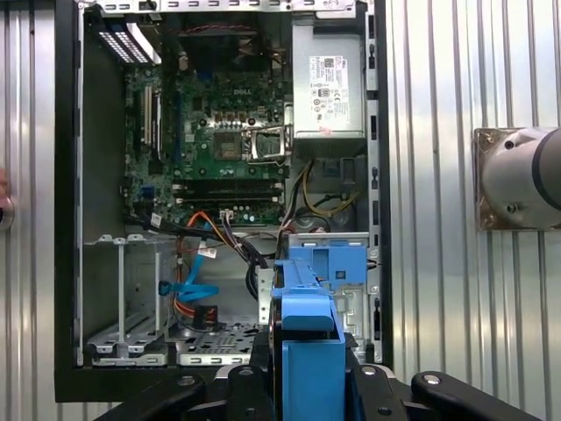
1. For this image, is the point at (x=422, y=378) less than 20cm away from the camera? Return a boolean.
True
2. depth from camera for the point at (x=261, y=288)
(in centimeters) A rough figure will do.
37
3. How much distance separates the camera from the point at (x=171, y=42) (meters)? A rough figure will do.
0.46
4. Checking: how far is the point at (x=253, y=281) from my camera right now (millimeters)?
419
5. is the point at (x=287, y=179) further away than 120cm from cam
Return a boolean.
False
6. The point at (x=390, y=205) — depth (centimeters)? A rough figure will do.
37
